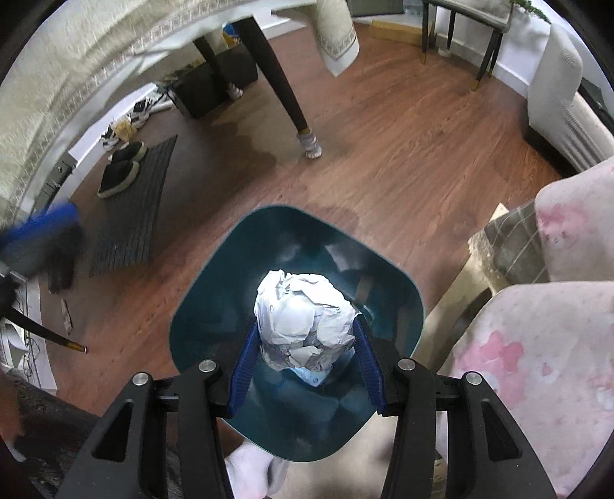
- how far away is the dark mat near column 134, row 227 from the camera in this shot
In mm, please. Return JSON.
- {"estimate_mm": 657}
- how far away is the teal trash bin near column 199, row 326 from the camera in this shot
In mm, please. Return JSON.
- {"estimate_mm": 272}
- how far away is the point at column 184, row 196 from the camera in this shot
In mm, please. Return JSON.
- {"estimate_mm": 656}
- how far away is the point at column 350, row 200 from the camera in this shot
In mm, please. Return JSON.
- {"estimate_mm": 564}
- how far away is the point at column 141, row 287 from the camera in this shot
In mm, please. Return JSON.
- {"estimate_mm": 578}
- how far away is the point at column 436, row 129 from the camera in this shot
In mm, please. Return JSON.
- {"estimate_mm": 609}
